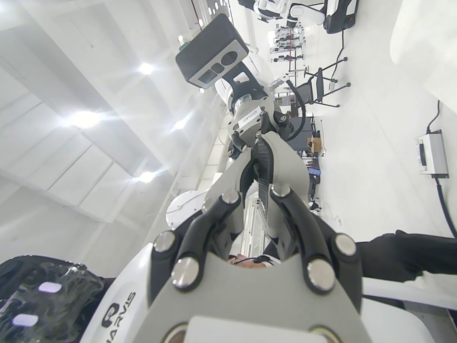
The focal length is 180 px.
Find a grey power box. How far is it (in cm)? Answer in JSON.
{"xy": [430, 145], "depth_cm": 104.5}
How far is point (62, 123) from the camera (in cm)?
325.3
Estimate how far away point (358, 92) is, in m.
2.236
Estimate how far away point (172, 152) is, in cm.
516.4
